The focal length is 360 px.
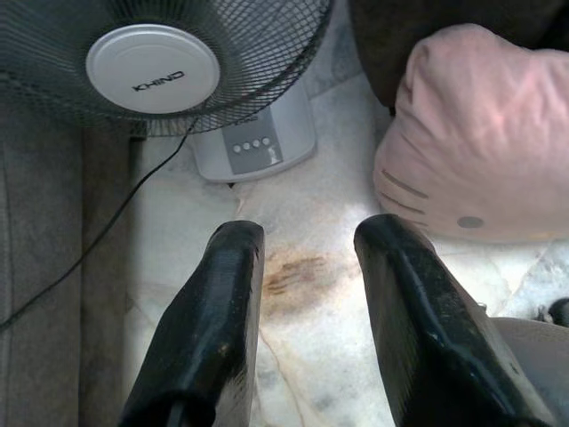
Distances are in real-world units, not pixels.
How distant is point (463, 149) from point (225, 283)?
0.39m

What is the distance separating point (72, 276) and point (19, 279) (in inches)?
3.62

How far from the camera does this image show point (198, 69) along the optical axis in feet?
0.89

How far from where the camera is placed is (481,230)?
51.6 centimetres

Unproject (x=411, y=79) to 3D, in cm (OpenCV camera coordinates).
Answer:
(14.2, -14.8, 40.6)

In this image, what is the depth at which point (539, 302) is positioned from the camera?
1.864 feet

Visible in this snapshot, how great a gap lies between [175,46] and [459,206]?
393mm

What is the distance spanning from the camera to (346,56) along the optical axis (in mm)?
677

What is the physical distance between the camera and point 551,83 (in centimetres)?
33.3

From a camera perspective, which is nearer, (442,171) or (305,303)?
(442,171)

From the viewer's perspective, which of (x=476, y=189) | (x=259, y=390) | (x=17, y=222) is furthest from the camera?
(x=259, y=390)

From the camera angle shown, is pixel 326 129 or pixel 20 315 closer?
pixel 20 315

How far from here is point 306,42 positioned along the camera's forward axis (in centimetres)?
32.5

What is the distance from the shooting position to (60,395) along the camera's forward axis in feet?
1.41

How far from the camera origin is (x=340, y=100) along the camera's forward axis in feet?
2.19

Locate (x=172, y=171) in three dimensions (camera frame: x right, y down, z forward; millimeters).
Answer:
(-205, -74, 667)

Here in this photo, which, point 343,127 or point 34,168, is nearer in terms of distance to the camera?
point 34,168

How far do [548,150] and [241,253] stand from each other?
1.281 ft

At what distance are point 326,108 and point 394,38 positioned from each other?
26.0 cm

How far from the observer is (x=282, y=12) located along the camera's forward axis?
288 millimetres

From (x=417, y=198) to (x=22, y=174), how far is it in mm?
473

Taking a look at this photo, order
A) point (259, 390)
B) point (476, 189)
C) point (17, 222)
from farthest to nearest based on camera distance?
point (259, 390) > point (476, 189) > point (17, 222)

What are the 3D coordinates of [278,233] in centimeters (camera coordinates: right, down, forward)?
(-1.0, 3.8, 62.4)
